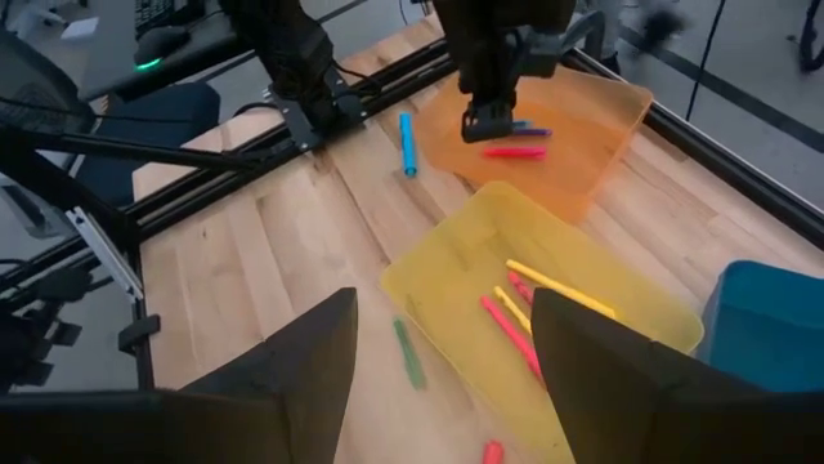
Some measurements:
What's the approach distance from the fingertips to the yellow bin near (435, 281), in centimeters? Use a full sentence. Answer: Looking down the gripper's axis, the fingertips are behind the yellow bin near (435, 281) by 35.9 centimeters.
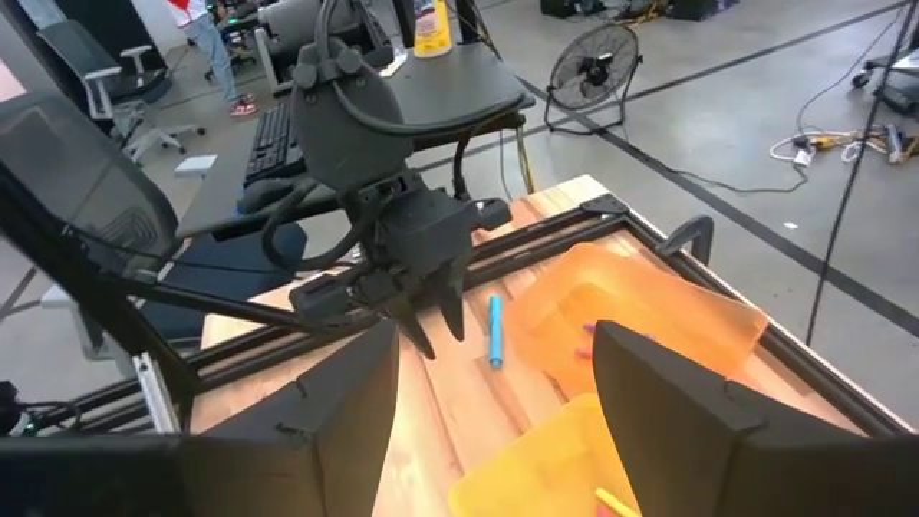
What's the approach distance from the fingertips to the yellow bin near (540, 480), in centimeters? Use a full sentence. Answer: Looking down the gripper's axis, the fingertips are behind the yellow bin near (540, 480) by 28.5 centimeters.
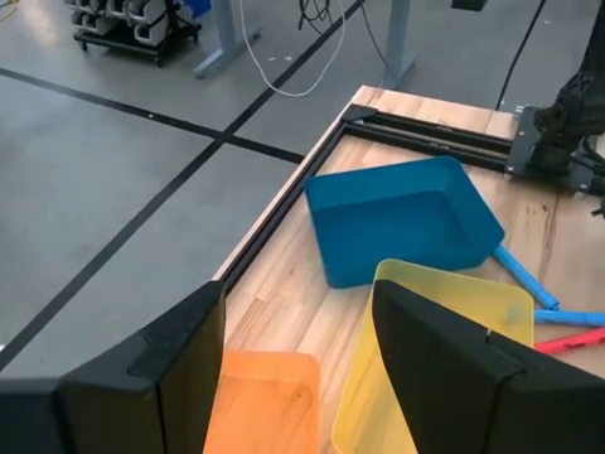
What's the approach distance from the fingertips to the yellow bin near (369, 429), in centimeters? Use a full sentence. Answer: Looking down the gripper's axis, the fingertips are behind the yellow bin near (369, 429) by 27.1 centimeters.
